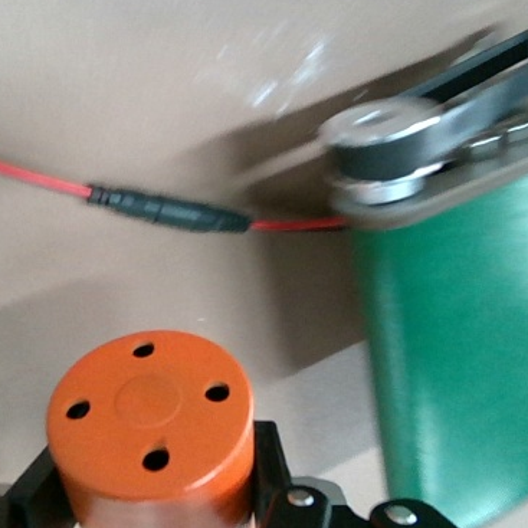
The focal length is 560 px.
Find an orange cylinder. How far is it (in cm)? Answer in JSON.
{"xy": [150, 428], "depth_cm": 12.2}
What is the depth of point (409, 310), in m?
0.17
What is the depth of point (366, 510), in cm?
31.3
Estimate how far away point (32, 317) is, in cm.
19.7
